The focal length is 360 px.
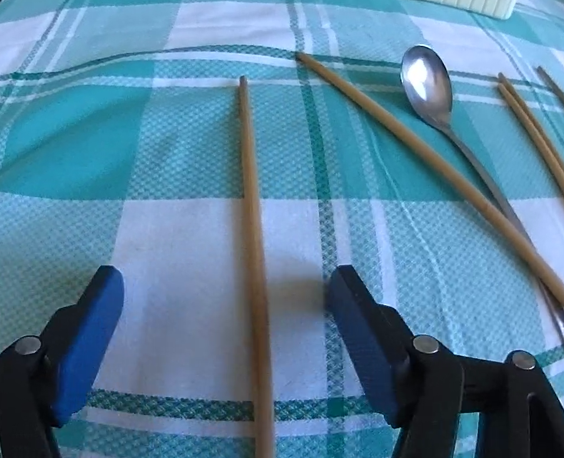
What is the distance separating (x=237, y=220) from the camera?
134 millimetres

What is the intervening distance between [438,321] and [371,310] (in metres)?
0.045

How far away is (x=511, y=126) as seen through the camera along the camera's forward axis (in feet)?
0.596

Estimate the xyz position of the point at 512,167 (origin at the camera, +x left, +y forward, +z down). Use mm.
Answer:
(-125, 165, -27)

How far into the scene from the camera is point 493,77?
204mm

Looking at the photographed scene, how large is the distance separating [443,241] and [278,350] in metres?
0.079

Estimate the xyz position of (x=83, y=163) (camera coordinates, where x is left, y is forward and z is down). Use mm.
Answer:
(86, 139, -27)

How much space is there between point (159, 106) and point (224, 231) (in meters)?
0.074

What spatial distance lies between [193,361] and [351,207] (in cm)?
8.2

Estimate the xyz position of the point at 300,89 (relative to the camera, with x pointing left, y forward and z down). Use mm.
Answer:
(-11, 174, -69)

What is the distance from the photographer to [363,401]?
0.107 meters

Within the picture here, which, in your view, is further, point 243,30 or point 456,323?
point 243,30

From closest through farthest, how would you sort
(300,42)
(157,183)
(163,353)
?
1. (163,353)
2. (157,183)
3. (300,42)

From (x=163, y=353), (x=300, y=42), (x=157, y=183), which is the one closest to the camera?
(x=163, y=353)

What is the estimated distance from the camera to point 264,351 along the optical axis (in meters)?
0.112

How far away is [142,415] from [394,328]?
0.256 feet

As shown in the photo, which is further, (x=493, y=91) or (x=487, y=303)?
(x=493, y=91)

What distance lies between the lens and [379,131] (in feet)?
0.541

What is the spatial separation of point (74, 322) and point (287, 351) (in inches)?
2.57

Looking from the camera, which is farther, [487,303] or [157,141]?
[157,141]

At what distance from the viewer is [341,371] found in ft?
0.368

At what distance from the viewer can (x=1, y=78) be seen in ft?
0.535

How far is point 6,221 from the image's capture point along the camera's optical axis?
4.72 inches
